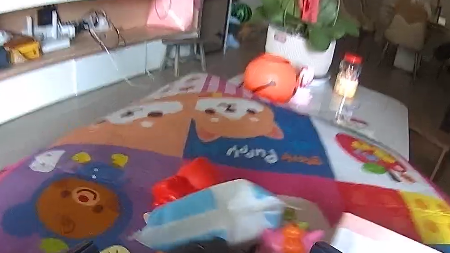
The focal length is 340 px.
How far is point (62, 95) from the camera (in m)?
1.749
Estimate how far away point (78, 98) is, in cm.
181.4
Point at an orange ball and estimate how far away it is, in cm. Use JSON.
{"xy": [269, 78], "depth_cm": 85.2}
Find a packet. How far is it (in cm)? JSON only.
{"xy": [211, 215], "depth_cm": 24.3}
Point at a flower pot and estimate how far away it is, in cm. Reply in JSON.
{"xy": [306, 3], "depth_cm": 102.4}
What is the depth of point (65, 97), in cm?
176.9
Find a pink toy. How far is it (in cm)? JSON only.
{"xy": [288, 243], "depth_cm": 24.0}
